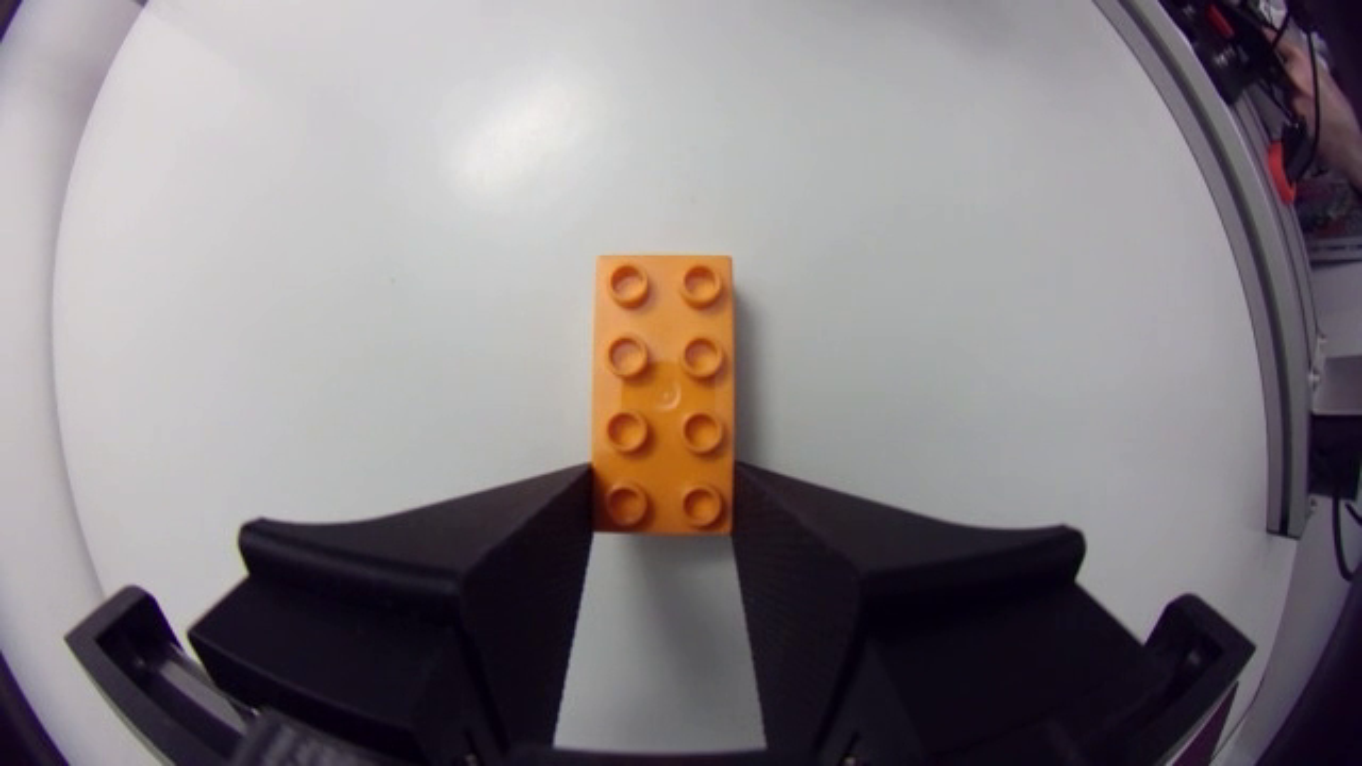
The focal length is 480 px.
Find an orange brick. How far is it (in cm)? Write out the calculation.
Location: (665, 294)
Endpoints: (662, 256), (662, 533)
Apparent size = 533 - 256 = 277 px
Actual size: about 6.6 cm
Depth = focal length * actual size / apparent size = 480 * 6.6 / 277 = 11.4 cm
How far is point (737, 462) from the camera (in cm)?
10.7
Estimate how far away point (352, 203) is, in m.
0.140
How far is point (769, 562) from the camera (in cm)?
7.3
